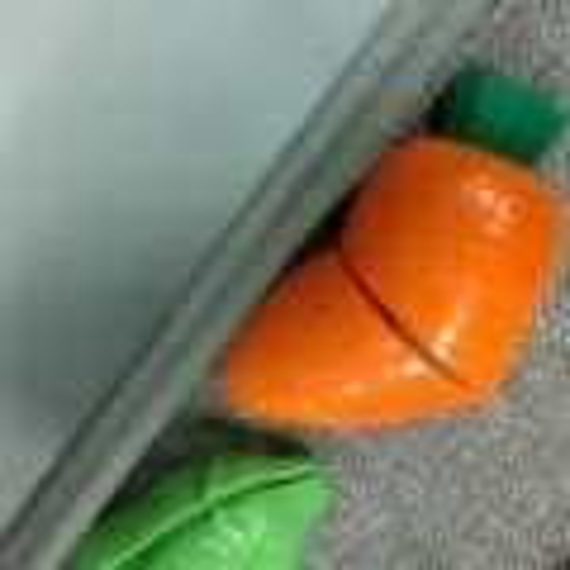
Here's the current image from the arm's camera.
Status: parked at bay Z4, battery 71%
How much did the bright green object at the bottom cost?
I can't tell its price from the photo.
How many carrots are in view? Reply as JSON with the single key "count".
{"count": 1}
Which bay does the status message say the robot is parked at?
Bay Z4
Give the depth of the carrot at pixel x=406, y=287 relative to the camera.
Depth: 4.3 inches.
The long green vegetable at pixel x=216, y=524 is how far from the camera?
Approximately 5.4 inches.
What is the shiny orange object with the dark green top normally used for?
It looks like a toy carrot, which is normally used for pretend cooking and play.
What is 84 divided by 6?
14
